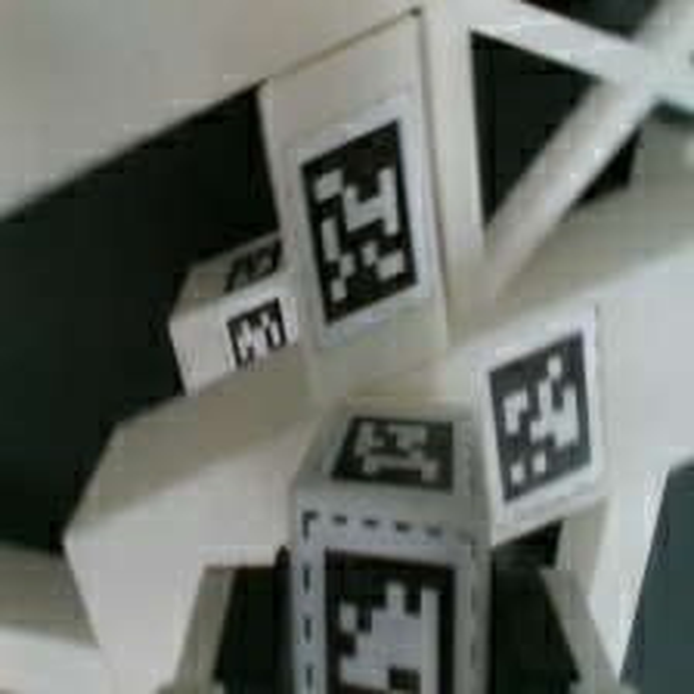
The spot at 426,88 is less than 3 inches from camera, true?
Nope.
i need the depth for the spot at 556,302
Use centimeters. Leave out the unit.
11.1
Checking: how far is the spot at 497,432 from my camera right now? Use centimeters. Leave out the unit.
11.5
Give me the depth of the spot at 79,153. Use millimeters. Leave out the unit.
99
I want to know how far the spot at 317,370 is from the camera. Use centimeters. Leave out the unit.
11.0
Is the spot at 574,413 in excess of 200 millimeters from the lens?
Nope.
